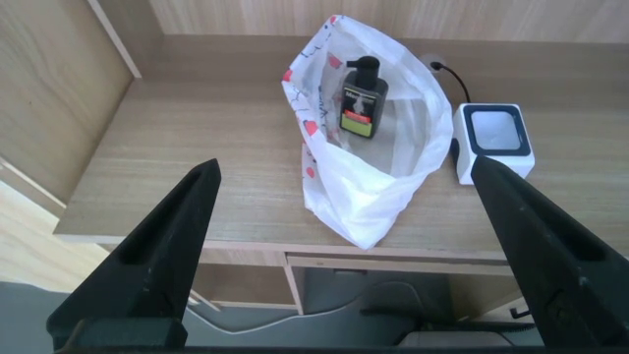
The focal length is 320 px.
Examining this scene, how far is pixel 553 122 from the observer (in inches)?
21.68

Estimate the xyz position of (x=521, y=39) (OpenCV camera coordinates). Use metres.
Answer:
(0.427, -0.297, 0.661)

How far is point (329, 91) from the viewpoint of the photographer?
0.546 metres

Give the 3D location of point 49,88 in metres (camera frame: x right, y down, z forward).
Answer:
(-0.363, -0.134, 0.453)

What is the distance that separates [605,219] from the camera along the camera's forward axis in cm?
45.8

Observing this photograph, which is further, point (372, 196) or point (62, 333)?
point (372, 196)

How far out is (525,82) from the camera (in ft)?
1.979

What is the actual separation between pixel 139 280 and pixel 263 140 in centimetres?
46.3

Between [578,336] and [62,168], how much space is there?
1.968ft

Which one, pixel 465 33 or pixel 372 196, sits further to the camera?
pixel 465 33

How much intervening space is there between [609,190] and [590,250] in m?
0.547

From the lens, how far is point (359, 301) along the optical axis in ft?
3.447

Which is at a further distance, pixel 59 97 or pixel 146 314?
pixel 59 97

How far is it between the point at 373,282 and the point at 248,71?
779 mm

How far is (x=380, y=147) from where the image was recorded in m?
0.516

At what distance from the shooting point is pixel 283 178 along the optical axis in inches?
19.16

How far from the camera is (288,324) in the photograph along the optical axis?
3.336 ft

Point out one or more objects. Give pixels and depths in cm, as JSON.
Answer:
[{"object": "bag", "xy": [369, 147], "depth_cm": 51.7}]
